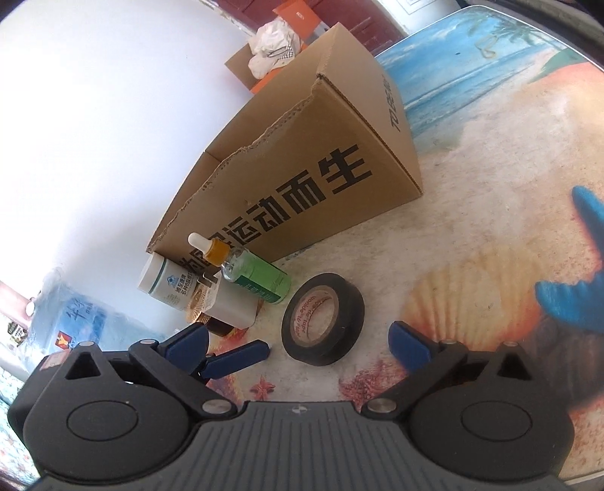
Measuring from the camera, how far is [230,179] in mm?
196

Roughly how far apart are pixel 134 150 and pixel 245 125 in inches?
29.74

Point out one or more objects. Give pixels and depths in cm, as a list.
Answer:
- white bottle [168, 285]: 30.3 cm

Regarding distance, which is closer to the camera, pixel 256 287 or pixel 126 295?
pixel 256 287

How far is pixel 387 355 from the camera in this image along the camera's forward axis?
148 mm

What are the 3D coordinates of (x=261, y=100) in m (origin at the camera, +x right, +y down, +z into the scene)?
(-0.053, -0.217, 0.344)

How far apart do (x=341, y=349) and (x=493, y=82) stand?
26.3 centimetres

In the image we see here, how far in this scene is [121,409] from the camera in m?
0.045

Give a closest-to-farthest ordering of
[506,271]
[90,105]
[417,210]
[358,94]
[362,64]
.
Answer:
[506,271] → [358,94] → [417,210] → [362,64] → [90,105]

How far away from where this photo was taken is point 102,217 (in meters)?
0.752

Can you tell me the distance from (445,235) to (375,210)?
2.48 inches

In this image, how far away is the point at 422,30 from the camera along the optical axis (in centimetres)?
33.4

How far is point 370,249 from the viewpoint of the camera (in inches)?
7.94

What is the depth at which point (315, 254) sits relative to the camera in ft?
0.819

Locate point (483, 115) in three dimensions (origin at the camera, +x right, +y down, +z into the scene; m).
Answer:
(0.148, -0.115, 0.171)

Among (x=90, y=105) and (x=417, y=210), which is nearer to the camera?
(x=417, y=210)

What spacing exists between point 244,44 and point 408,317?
6.601 feet

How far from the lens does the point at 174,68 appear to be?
105.8 centimetres
